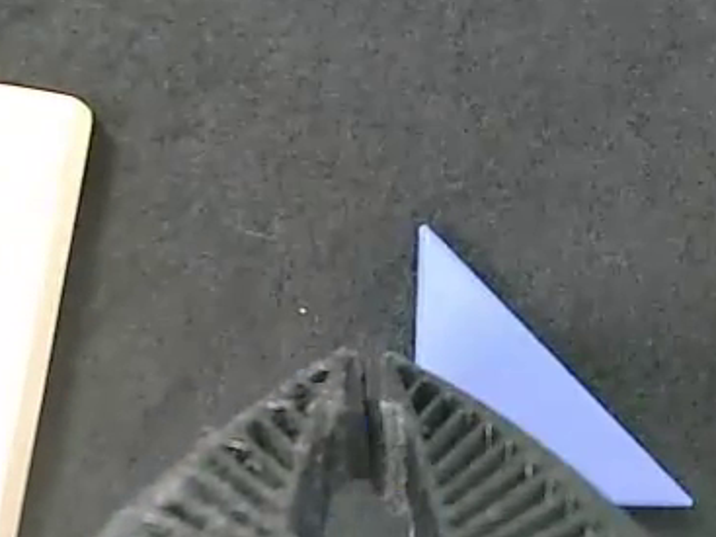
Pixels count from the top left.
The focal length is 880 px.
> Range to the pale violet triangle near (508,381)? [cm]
About 15.1 cm.
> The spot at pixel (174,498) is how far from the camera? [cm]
About 9.9 cm.
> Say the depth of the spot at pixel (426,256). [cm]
About 15.6 cm.
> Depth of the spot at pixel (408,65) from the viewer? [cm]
About 16.8 cm.
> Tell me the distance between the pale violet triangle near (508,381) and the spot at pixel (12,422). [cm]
About 8.4 cm.
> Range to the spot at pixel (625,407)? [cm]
About 15.8 cm.
